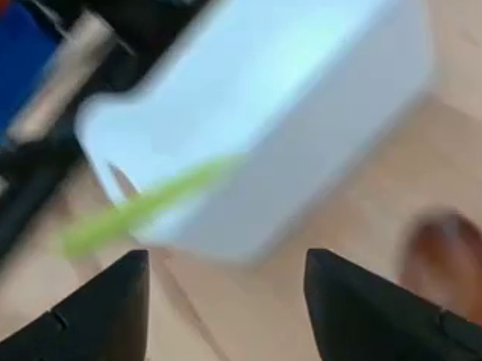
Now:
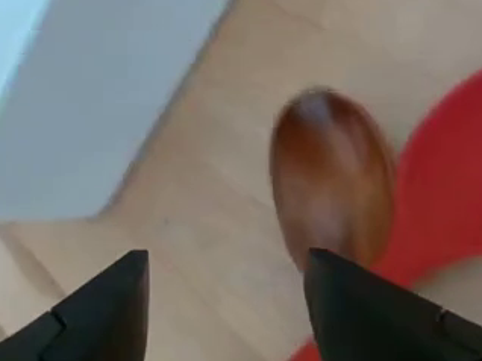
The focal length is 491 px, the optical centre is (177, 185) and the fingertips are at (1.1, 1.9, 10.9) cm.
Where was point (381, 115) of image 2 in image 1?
out of view
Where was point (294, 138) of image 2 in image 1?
[425, 243]
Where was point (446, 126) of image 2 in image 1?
out of view
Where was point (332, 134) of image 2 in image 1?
[457, 248]
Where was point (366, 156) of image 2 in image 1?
[480, 269]
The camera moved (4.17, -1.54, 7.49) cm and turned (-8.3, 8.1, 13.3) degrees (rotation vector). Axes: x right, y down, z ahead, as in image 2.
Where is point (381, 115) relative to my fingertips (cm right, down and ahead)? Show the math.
Match in image 1: out of view, so can't triangulate
Depth by eye ≈ 16.9 cm
Right of the camera = (x − centre x) × depth ÷ focal length = (381 − 177) × 16.9 ÷ 491 = 7.0 cm
Down from the camera = (y − centre y) × depth ÷ focal length = (115 − 185) × 16.9 ÷ 491 = -2.4 cm
Offset = (right, down, depth) − fingertips = (7.0, -2.4, 16.9) − (1.1, 1.9, 10.9) = (5.9, -4.3, 6.0) cm
Between the fingers? no
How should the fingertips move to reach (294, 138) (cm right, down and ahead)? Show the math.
Match in image 1: (425, 243)
Lens distortion: small
Without the rotation = (425, 243) rotated by (8.3, -8.1, -13.3) degrees = (342, 123)
Disparity in x = 342 − 294 = 48 px
Pixels from centre = 342 − 177 = 165 px
Depth = (focal length × move right − pixels from centre × move ahead) ÷ disparity = (491 × 4.17 − 165 × 7.49) ÷ 48 = (2047.47 − 1235.85) ÷ 48 = 811.62 ÷ 48 = 16.9 cm
Right of the camera = (x − centre x) × depth ÷ focal length = (294 − 177) × 16.9 ÷ 491 = 4.0 cm
Down from the camera = (y − centre y) × depth ÷ focal length = (138 − 185) × 16.9 ÷ 491 = -1.6 cm
Offset = (right, down, depth) − fingertips = (4.0, -1.6, 16.9) − (1.1, 1.9, 10.9) = (2.9, -3.5, 6.0) cm
Between the fingers? no
